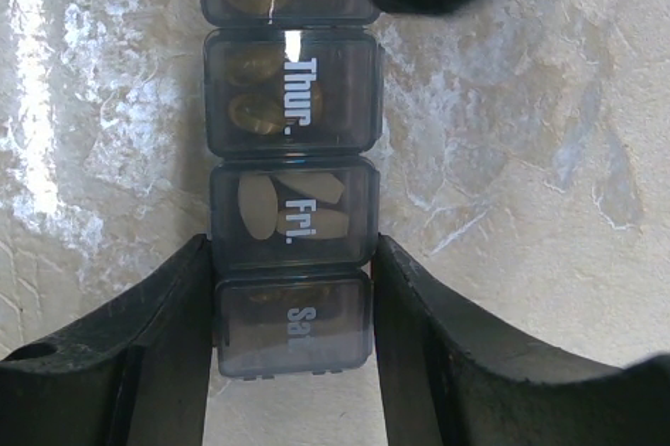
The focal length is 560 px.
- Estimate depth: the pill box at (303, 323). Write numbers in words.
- Fourteen centimetres
